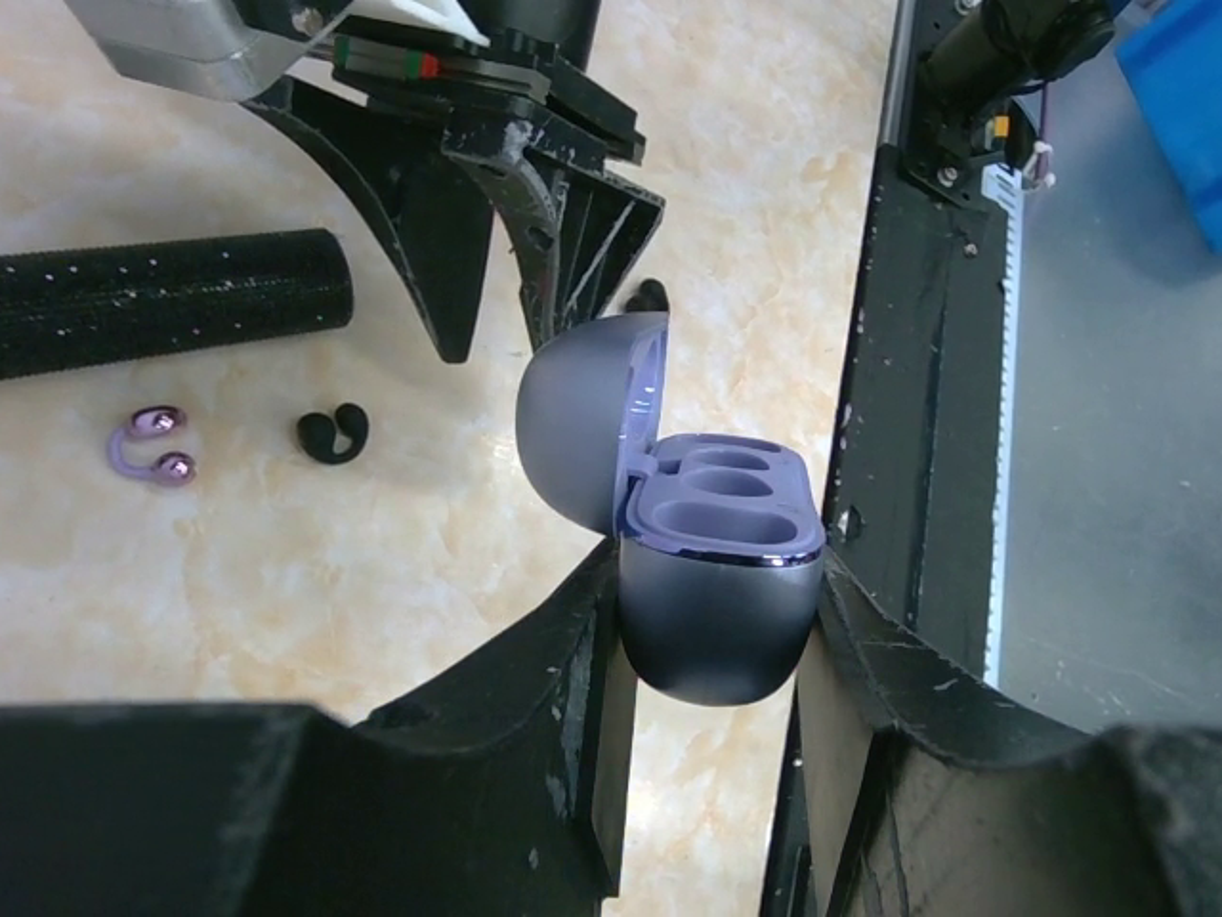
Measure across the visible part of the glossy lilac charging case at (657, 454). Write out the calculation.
True span ≈ 5.5 cm
Edges: (585, 324), (784, 681)
Span in pixels = √((784 − 585)² + (681 − 324)²) = 409 px
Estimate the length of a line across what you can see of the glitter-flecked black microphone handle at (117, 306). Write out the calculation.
True span ≈ 3.7 cm
Edges: (110, 248), (124, 360)
Span in pixels = √((124 − 110)² + (360 − 248)²) = 113 px
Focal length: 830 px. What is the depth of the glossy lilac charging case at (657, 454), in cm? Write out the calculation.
Depth = focal length × true span ÷ span in pixels = 830 × 5.5 ÷ 409 = 11.2 cm
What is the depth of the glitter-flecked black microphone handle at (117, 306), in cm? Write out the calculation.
Depth = focal length × true span ÷ span in pixels = 830 × 3.7 ÷ 113 = 27.2 cm
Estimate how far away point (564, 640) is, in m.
0.095
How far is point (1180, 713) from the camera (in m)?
0.540
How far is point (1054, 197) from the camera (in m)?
0.637
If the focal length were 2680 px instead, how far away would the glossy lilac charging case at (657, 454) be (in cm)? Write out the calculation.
Depth = focal length × true span ÷ span in pixels = 2680 × 5.5 ÷ 409 = 36.0 cm
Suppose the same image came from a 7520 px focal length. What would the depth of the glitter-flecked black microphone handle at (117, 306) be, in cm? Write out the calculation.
Depth = focal length × true span ÷ span in pixels = 7520 × 3.7 ÷ 113 = 246.2 cm
